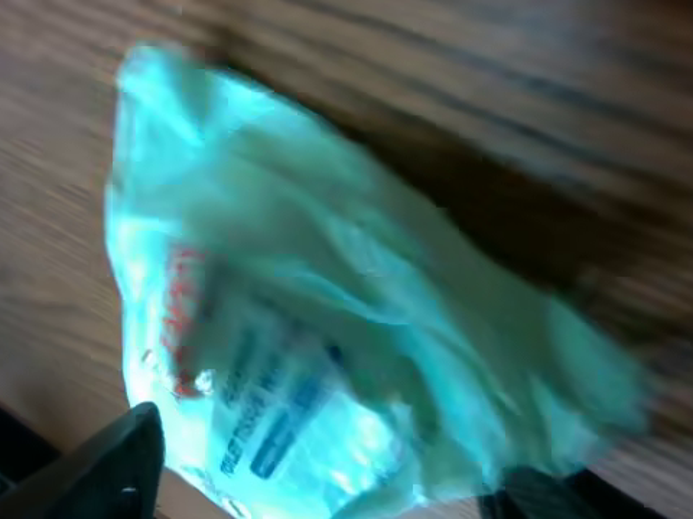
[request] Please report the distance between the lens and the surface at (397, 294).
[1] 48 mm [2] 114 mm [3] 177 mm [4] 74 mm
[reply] [4] 74 mm
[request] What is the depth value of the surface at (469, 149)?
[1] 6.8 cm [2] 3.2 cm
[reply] [1] 6.8 cm
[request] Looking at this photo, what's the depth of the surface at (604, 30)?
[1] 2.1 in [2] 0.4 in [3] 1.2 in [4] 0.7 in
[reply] [1] 2.1 in
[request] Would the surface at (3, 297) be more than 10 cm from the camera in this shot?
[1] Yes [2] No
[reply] [1] Yes
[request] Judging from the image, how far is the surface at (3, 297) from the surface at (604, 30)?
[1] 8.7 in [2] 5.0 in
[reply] [1] 8.7 in
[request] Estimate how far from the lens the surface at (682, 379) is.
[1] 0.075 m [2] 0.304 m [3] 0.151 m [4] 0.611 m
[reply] [1] 0.075 m
